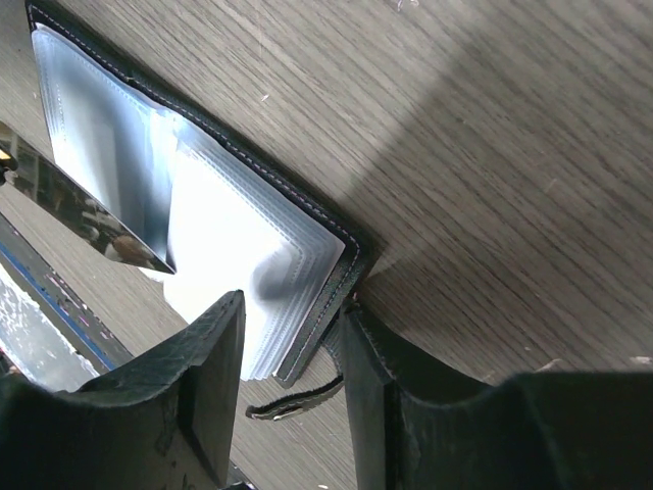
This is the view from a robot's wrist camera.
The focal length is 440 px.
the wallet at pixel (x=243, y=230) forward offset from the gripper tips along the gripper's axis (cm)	1.5
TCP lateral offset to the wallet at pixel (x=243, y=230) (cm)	1.5 to the left
